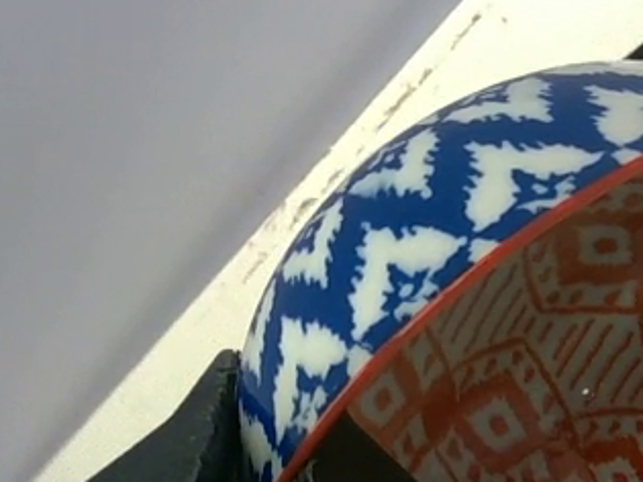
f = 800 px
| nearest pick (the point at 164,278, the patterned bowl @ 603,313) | The patterned bowl @ 603,313. |
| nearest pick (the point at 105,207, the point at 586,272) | The point at 586,272. |
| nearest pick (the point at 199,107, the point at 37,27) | The point at 37,27. |
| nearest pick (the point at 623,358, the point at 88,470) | The point at 623,358. |
